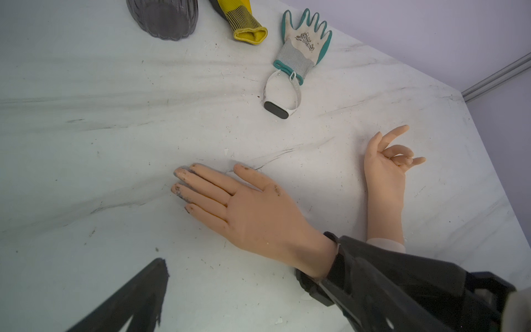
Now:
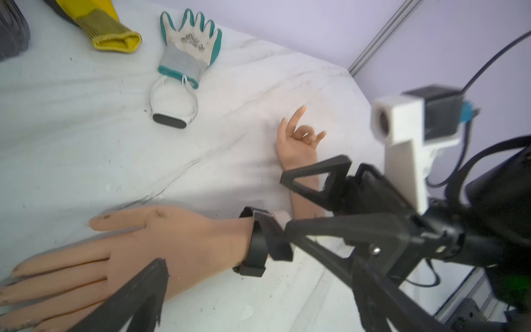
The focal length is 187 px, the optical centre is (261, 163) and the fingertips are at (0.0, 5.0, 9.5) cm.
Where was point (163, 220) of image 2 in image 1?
[276, 195]
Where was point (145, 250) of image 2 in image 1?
[256, 207]
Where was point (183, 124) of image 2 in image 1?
[286, 115]
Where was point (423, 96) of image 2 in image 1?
out of view
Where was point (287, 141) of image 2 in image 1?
[377, 156]
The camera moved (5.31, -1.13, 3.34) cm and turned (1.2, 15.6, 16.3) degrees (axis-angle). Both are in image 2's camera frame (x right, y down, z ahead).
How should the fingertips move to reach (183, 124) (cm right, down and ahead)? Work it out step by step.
Same point in image 1: (286, 115)
Lens distortion: small
Without the rotation = (286, 115) rotated by (-1.2, -15.6, -16.3) degrees = (221, 121)
Shift in x = 221 - 183 = 38 px
Pixels from centre = 221 - 261 = -40 px
Depth = (focal length · move right - pixels from centre · move ahead) / shift = (187 · 5.31 - (-40) · 3.34) / 38 = (992.97 - (-133.6)) / 38 = 1126.57 / 38 = 29.6 cm
Right of the camera ≈ -12.4 cm
Down from the camera ≈ -5.8 cm
Offset = (right, down, depth) - fingertips = (-12.4, -5.8, 29.6) - (0.0, 5.0, 9.5) = (-12.4, -10.8, 20.1) cm
Between the fingers? no
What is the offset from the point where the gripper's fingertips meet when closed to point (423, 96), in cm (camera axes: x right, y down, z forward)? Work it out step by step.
Same point in image 1: out of view, so can't triangulate
Estimated depth ≈ 12.6 cm
Right of the camera ≈ 11.0 cm
Down from the camera ≈ -4.3 cm
Offset = (right, down, depth) - fingertips = (11.0, -4.3, 12.6) - (0.0, 5.0, 9.5) = (11.0, -9.3, 3.1) cm
Between the fingers? no
